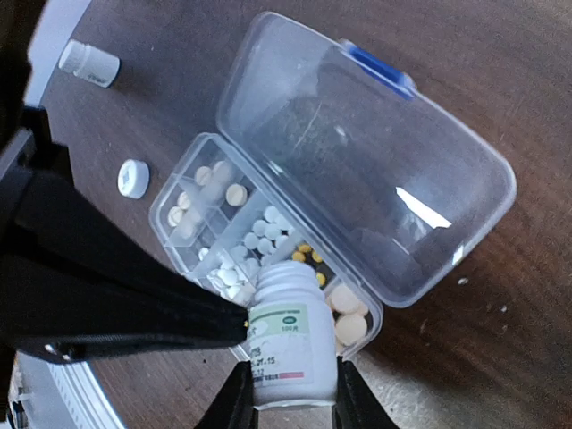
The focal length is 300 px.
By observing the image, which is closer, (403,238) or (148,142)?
(403,238)

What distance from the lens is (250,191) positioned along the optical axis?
0.509 ft

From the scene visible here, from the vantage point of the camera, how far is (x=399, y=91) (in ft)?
0.406

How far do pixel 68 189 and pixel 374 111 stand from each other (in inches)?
4.86

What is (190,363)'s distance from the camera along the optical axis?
0.540 feet

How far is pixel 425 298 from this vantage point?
0.366 ft

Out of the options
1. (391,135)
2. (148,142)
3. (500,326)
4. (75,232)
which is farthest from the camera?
(148,142)

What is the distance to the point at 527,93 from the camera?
0.096 metres

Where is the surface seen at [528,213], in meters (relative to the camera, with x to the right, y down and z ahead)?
(0.095, 0.000, 0.095)

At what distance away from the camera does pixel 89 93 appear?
0.911ft

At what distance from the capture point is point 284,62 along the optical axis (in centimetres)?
15.4

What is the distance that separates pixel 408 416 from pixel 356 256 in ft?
0.257

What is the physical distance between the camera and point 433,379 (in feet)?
0.344

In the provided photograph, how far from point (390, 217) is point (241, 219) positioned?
0.236ft

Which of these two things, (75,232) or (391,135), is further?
(391,135)

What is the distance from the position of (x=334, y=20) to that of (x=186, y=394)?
243mm

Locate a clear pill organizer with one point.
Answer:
(207, 234)

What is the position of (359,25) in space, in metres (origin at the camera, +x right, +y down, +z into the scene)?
(0.036, -0.098, 0.136)

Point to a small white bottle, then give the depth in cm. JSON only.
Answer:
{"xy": [290, 353], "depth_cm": 7.8}
